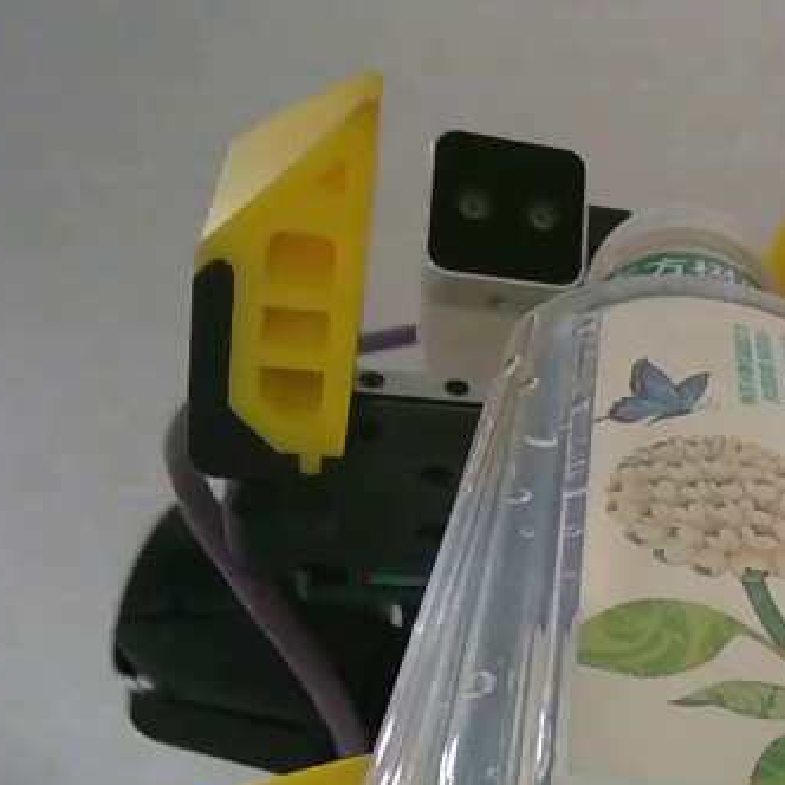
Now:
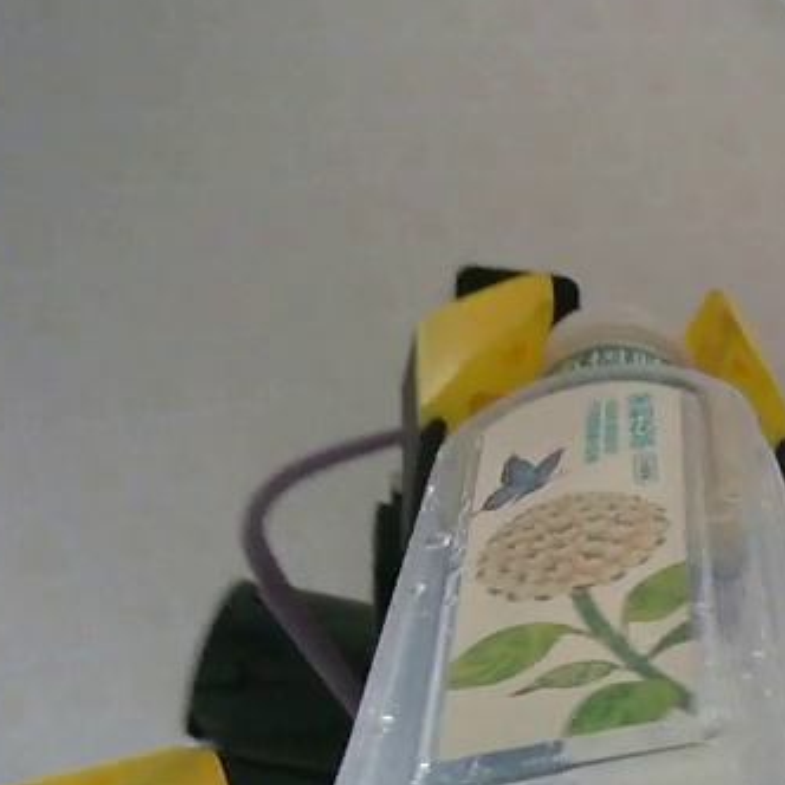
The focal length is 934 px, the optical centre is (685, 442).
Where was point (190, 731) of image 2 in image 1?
[118, 667]
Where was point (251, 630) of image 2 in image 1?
[183, 559]
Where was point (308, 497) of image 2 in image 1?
hidden
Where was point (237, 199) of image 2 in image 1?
[242, 101]
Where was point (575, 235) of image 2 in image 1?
[603, 155]
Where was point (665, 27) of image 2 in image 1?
out of view
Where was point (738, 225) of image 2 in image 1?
[779, 152]
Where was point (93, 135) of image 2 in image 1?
[89, 25]
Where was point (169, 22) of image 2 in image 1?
out of view
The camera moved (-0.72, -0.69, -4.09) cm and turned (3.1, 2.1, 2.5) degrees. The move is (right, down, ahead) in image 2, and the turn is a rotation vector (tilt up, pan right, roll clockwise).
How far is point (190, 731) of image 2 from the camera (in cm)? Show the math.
In image 1: (118, 667)
Lens distortion: small
Corrected for the turn = (118, 667) rotated by (-3.1, -2.1, -2.5) degrees = (73, 754)
Shift in x = 73 - 190 = -117 px
Pixels from centre = 73 - 685 = -612 px
Depth = (focal length * move right - pixels from centre * move ahead) / shift = (934 * (-0.72) - (-612) * (-4.09)) / (-117) = (-672.48 - 2503.08) / (-117) = -3175.56 / (-117) = 27.1 cm
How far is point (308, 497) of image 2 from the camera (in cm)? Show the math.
In image 1: hidden, so can't triangulate
Depth by eye ≈ 65.3 cm
